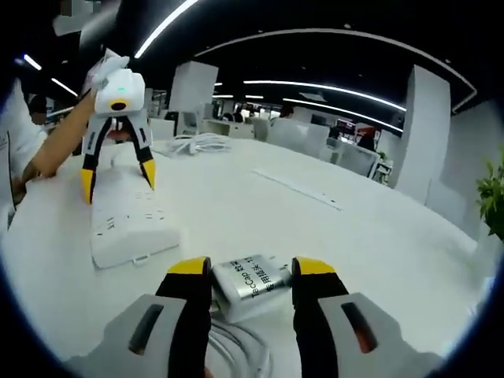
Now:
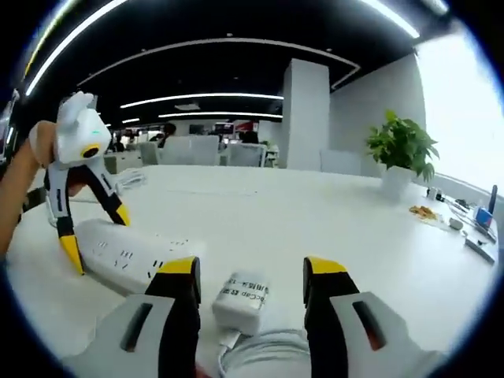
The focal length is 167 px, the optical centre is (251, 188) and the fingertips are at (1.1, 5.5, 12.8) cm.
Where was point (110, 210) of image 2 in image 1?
[140, 162]
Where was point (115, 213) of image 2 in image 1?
[142, 166]
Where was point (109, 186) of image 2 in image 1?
[144, 140]
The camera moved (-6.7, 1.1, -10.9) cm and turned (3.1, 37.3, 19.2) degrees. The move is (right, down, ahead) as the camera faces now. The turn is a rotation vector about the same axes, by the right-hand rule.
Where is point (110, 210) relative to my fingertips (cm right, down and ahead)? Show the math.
In image 1: (140, 162)
Lens distortion: large, but it has little effect on this depth
With the camera's turn undone = (140, 162) rotated by (-3.1, -37.3, -19.2) degrees = (-237, 274)
Parallax in x = -237 - 110 = -347 px
Pixels from centre = -237 - 251 = -488 px
Depth = (focal length * move right - pixels from centre * move ahead) / parallax = (167 * (-6.7) - (-488) * (-10.9)) / (-347) = (-1118.9 - 5319.2) / (-347) = -6438.1 / (-347) = 18.6 cm
Right of the camera ≈ -21.6 cm
Down from the camera ≈ 3.5 cm
From the fingertips = (right, down, depth) - fingertips = (-21.6, 3.5, 18.6) - (1.1, 5.5, 12.8) = (-22.7, -2.0, 5.8) cm
Would closing now pinch that exact spot? no
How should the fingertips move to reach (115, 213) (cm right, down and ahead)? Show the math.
In image 1: (142, 166)
Lens distortion: large, but it has little effect on this depth
With the camera's turn undone = (142, 166) rotated by (-3.1, -37.3, -19.2) degrees = (-219, 280)
Parallax in x = -219 - 115 = -334 px
Pixels from centre = -219 - 251 = -470 px
Depth = (focal length * move right - pixels from centre * move ahead) / parallax = (167 * (-6.7) - (-470) * (-10.9)) / (-334) = (-1118.9 - 5123) / (-334) = -6241.9 / (-334) = 18.7 cm
Right of the camera ≈ -20.5 cm
Down from the camera ≈ 3.9 cm
From the fingertips = (right, down, depth) - fingertips = (-20.5, 3.9, 18.7) - (1.1, 5.5, 12.8) = (-21.6, -1.6, 5.9) cm
Would closing now pinch that exact spot? no
